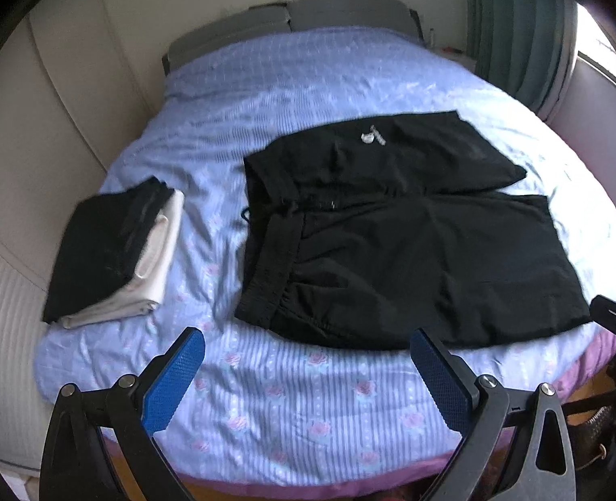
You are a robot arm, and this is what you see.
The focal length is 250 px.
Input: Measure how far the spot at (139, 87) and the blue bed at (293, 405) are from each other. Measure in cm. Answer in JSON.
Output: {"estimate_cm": 254.3}
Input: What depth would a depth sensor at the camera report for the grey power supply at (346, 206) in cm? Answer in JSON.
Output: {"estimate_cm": null}
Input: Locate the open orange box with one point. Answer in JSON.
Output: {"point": null}
